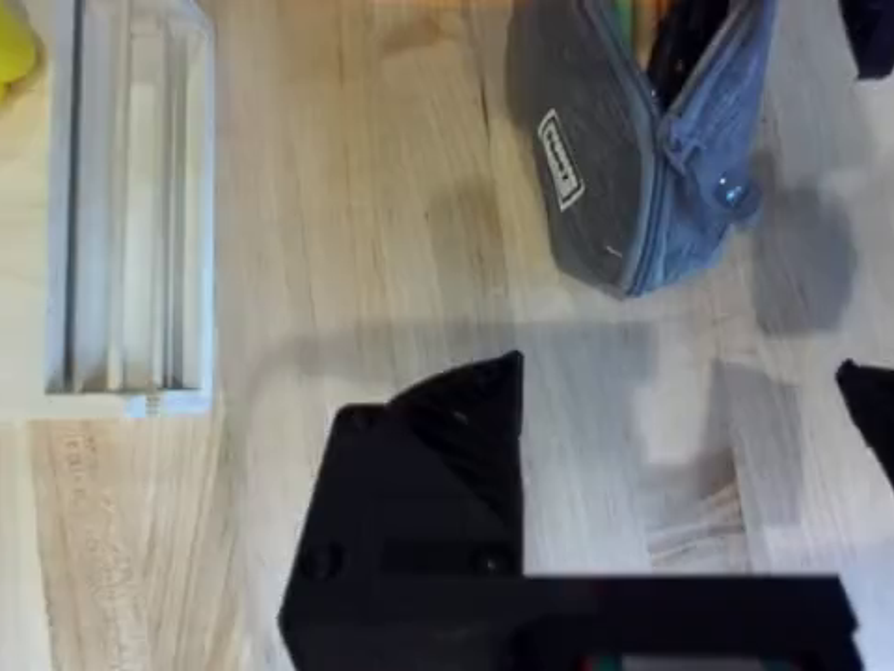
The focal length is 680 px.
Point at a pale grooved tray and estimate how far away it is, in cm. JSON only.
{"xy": [123, 205], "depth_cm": 29.0}
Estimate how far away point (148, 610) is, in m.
0.311
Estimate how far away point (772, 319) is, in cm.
32.0
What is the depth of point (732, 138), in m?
0.254
